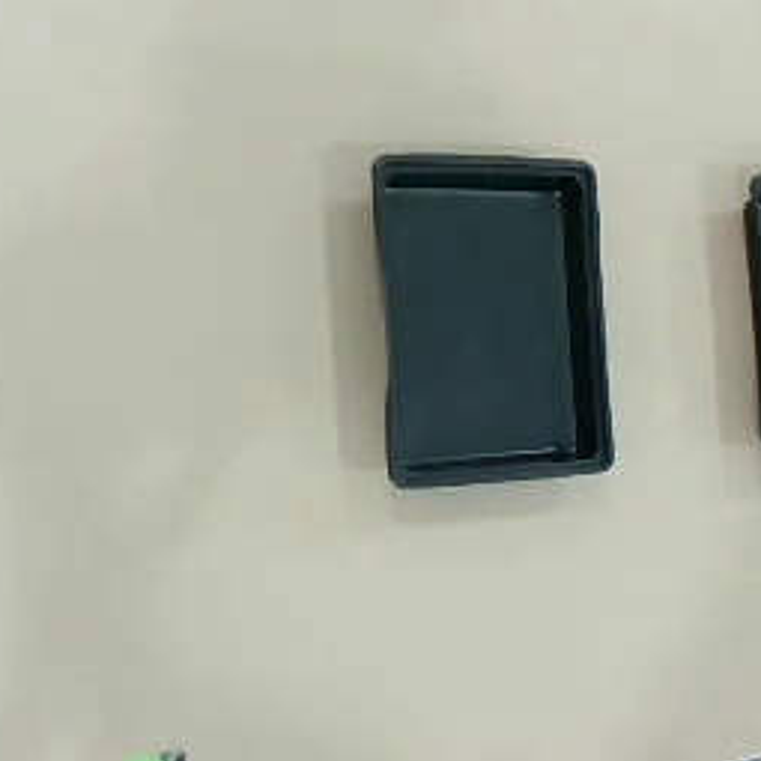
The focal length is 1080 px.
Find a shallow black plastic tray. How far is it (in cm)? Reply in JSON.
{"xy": [484, 240], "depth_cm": 64.5}
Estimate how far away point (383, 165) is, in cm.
59.2
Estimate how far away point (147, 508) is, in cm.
57.7
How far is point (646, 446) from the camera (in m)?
0.683
